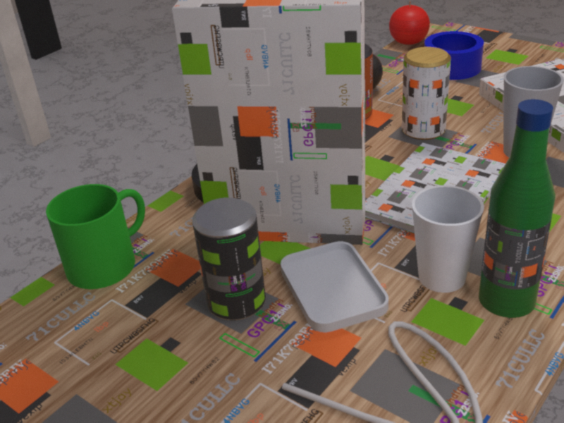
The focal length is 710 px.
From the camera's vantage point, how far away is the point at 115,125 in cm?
271.6

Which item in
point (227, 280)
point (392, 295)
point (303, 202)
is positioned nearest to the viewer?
point (227, 280)

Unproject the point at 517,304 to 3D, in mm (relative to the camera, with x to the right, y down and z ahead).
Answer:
(244, 97, 735)

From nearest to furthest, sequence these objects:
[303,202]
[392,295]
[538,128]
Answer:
1. [538,128]
2. [392,295]
3. [303,202]

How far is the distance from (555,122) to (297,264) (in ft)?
1.493

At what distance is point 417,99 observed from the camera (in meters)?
1.020

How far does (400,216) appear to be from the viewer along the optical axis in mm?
887

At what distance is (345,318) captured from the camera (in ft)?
2.445

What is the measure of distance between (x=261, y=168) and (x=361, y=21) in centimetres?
20.6

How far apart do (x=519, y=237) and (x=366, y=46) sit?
0.492 m

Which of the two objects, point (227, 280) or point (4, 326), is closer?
point (227, 280)

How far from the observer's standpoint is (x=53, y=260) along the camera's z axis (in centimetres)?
205.5

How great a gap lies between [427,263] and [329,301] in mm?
114

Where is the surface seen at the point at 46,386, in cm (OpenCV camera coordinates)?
(-23.6, 17.6, 71.4)

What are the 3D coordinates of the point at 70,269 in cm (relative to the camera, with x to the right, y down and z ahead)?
(-24.4, 6.7, 82.3)

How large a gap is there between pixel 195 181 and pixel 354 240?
0.241 meters

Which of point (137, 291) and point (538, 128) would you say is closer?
point (538, 128)

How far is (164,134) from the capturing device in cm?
263.2

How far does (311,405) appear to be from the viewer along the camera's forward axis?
67.1 cm

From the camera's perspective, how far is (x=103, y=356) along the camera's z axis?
0.743m

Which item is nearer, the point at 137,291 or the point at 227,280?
the point at 227,280

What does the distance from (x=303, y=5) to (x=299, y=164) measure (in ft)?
0.605

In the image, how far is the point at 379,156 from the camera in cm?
103.0
